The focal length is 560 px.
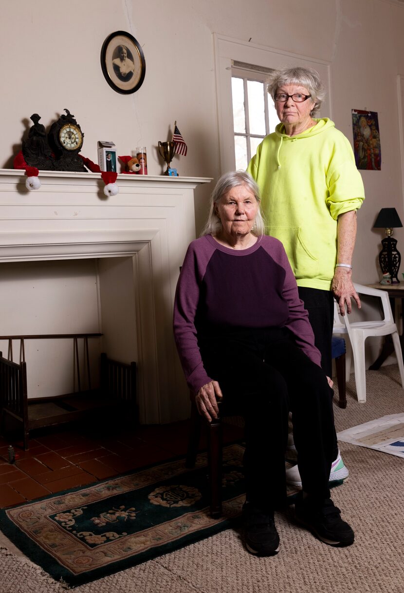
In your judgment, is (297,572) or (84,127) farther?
(84,127)

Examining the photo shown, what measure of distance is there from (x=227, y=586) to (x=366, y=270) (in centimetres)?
336

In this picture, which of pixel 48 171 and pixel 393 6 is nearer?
pixel 48 171

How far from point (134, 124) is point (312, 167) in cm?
140

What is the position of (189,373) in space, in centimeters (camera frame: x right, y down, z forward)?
(-5, 28, 203)

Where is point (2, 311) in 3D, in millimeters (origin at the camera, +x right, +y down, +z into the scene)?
(-1144, 84, 3234)

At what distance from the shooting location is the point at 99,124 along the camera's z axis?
316cm

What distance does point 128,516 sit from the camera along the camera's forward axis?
2.08m

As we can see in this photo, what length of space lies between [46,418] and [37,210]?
1.09 meters

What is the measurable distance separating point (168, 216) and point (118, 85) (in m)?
0.79

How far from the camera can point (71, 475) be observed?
8.22ft

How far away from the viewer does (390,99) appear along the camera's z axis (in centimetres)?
476

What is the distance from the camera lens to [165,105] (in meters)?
3.41

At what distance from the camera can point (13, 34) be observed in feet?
9.37

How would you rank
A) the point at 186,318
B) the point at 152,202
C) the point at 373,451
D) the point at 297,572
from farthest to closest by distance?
1. the point at 152,202
2. the point at 373,451
3. the point at 186,318
4. the point at 297,572

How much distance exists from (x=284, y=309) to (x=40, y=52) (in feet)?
6.33

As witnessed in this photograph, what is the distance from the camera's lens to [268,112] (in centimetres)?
415

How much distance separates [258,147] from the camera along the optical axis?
2.51m

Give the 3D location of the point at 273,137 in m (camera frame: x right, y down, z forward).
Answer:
(0.31, -0.68, 2.42)

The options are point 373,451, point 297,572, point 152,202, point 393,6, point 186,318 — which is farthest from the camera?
point 393,6

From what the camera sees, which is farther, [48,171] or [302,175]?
[48,171]

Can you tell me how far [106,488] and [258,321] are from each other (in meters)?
0.96

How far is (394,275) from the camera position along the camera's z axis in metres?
4.59
